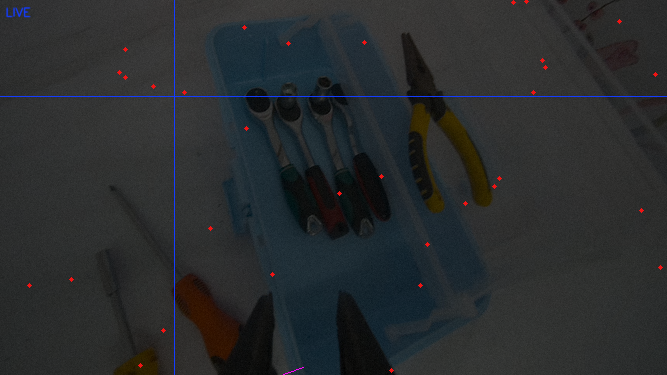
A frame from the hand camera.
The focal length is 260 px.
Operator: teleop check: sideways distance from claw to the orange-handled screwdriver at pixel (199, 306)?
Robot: left 7.8 cm
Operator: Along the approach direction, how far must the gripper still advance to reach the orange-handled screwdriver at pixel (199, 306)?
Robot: approximately 6.9 cm
